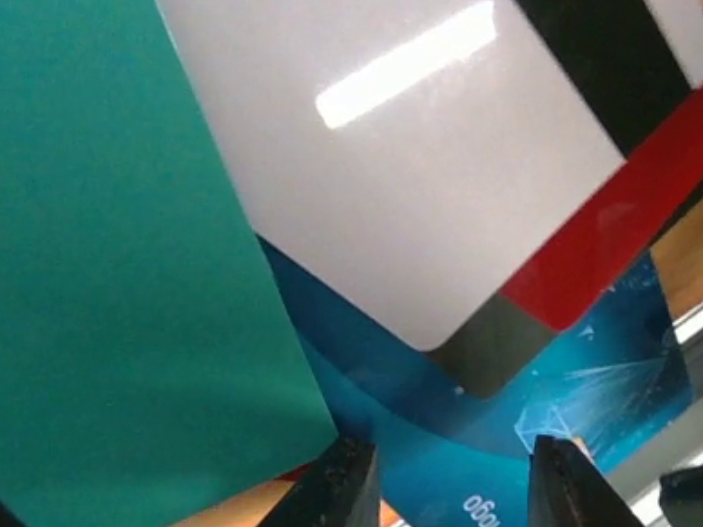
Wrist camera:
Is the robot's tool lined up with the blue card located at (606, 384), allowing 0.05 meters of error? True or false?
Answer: true
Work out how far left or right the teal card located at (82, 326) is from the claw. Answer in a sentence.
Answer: Laterally, the teal card located at (82, 326) lies away from the gripper tips by 0.036 meters left.
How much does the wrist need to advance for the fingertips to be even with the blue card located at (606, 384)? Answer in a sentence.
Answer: Depth-wise, along the approach, the blue card located at (606, 384) lies in front of the fingers by 0.022 meters.
